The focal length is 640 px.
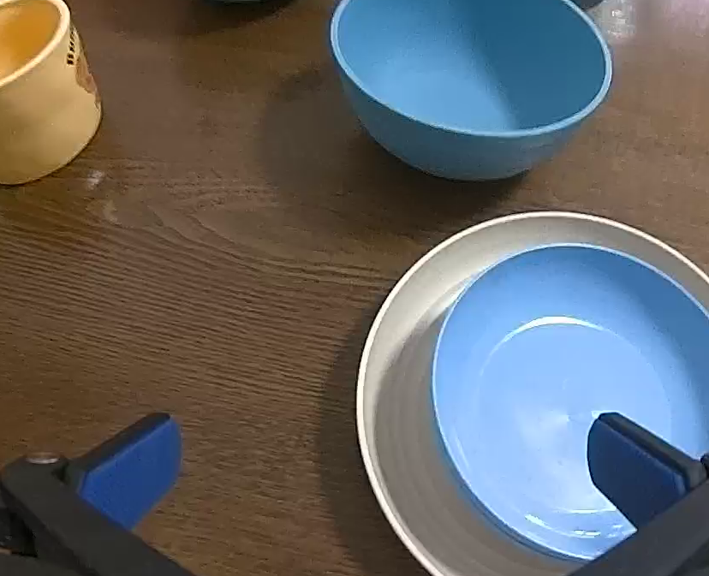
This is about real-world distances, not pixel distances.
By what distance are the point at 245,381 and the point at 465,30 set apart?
252 mm

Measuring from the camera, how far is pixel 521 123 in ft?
1.21

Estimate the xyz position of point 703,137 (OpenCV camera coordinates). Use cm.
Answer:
(23.9, -10.2, 38.5)

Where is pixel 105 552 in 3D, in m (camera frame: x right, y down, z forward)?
(-0.031, 0.033, 0.070)

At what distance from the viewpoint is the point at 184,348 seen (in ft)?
1.00

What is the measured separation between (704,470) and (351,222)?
0.27 metres

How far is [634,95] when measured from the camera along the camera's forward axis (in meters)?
0.40

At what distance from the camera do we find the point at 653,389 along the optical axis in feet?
0.92

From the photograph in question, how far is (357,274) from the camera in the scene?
0.33 m

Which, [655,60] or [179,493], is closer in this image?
[179,493]

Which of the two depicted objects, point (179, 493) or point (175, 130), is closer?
point (179, 493)

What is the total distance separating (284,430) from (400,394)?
0.06 m

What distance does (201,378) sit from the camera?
0.978 feet

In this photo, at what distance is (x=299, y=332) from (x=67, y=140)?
0.617 ft

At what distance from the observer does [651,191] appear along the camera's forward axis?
35.9 cm

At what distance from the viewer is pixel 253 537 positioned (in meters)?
0.26

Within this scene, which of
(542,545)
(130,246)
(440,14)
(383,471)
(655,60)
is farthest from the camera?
(655,60)

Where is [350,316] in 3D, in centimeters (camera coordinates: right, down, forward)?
(-0.2, 1.4, 31.6)

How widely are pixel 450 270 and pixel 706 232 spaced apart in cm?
17.3

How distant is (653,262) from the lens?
0.30 m

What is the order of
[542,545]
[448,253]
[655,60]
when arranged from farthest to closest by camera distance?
[655,60], [448,253], [542,545]

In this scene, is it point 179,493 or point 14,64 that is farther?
point 14,64

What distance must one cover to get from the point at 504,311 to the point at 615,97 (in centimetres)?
21.3
